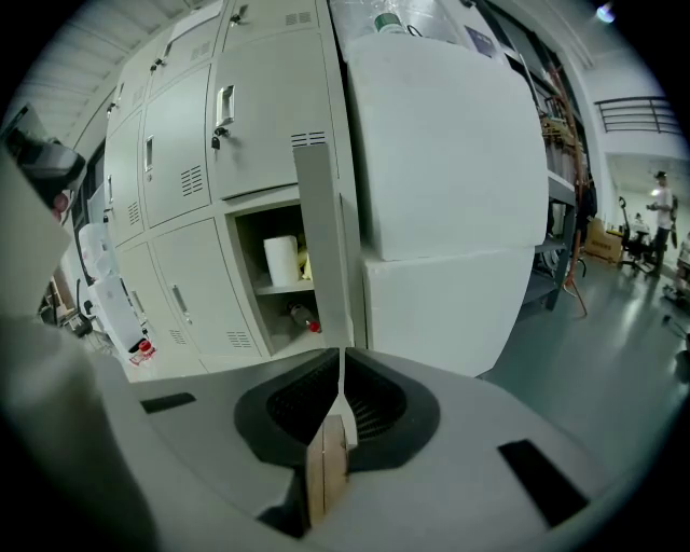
How much more distant from the viewpoint is the point at (466,367) than the point at (349,173)? Reply in plain English.
Approximately 132 millimeters.
How much more distant from the viewpoint is the point at (226,353) than the point at (411,149)? Reply in plain English.
Approximately 198 millimeters.
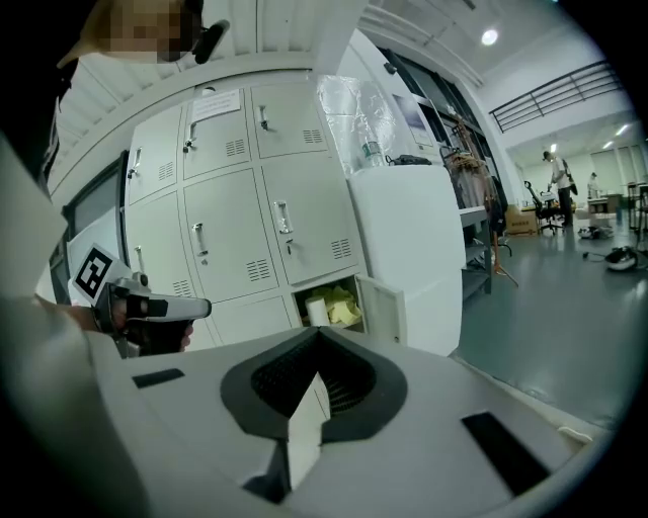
How much more distant from the viewpoint is the point at (417,203) than the point at (191,275)? Reply in plain English.
Approximately 109 millimeters.
